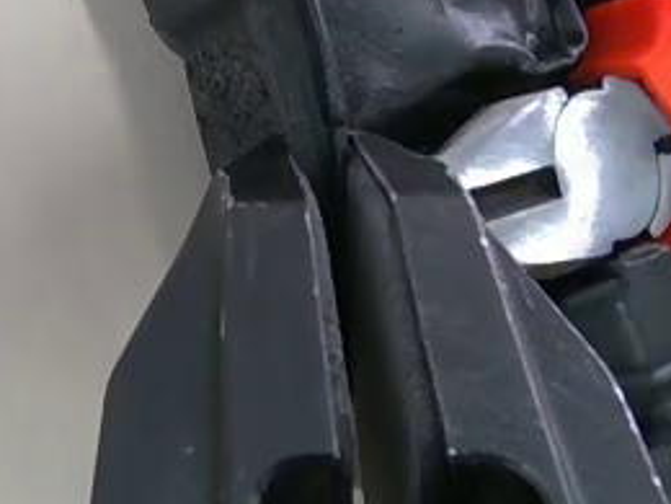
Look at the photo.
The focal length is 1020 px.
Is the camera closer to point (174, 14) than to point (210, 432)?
No
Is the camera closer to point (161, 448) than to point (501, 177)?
Yes
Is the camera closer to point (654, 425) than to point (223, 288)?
No
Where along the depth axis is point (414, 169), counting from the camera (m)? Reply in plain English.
It's roughly 0.091m from the lens.
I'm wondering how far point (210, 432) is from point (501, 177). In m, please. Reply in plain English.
Somewhere around 0.058m.
